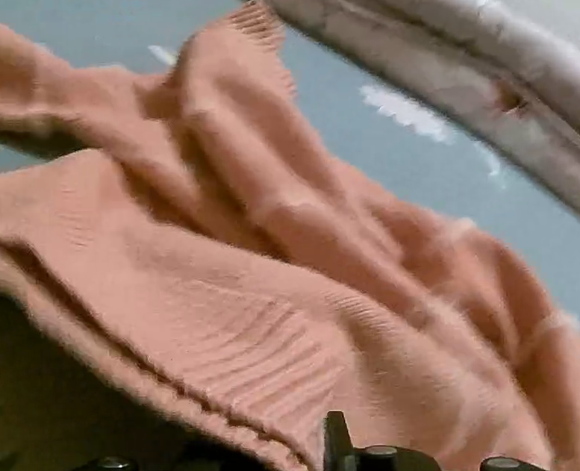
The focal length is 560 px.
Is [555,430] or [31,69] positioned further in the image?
[31,69]

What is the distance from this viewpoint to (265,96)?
1.287 ft

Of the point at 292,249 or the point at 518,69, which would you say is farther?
the point at 518,69

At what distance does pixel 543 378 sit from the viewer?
325 millimetres

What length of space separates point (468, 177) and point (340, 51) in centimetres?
31.2

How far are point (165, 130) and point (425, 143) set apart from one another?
391mm

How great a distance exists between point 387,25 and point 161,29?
1.138 ft

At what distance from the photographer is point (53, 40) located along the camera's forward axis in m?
0.50

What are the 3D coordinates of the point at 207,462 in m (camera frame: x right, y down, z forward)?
(-0.015, 0.040, 0.092)

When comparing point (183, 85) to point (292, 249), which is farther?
point (183, 85)

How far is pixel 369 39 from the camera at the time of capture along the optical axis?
0.80 m

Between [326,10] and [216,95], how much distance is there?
0.51 m

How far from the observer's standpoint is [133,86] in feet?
1.41

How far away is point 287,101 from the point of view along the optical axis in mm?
399

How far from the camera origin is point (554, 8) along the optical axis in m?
1.89

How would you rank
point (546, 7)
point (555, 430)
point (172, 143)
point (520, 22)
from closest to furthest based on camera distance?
point (555, 430) → point (172, 143) → point (520, 22) → point (546, 7)

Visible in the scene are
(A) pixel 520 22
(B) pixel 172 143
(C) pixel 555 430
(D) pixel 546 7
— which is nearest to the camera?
(C) pixel 555 430

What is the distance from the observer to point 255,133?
37.6 cm

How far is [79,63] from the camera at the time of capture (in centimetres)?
48.2

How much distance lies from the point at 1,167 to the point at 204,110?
0.470 ft

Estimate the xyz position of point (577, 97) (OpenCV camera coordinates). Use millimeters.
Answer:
(410, -210, 707)

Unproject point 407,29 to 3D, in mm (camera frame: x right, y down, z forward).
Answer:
(173, -313, 780)

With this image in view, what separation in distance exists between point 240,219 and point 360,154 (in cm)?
26.3
